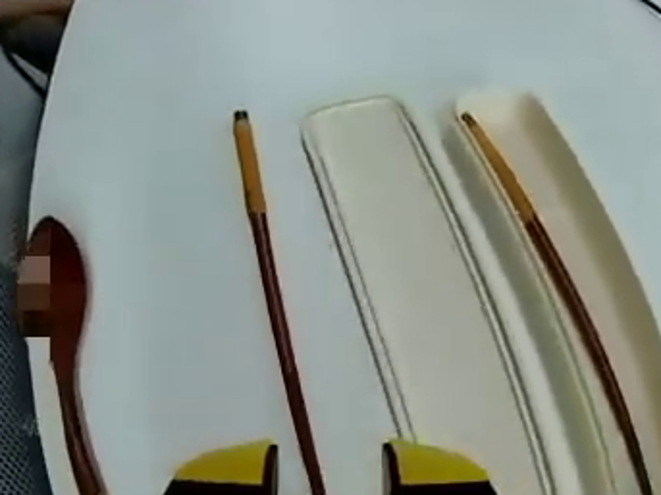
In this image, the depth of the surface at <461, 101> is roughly nineteen centimetres.
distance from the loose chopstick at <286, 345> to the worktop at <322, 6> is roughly twenty-two centimetres
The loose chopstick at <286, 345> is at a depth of sixteen centimetres.
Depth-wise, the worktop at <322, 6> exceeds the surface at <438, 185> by six centimetres.
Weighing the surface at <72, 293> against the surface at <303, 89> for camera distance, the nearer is the surface at <72, 293>.
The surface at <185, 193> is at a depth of nineteen centimetres.
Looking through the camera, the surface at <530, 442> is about fourteen centimetres away.
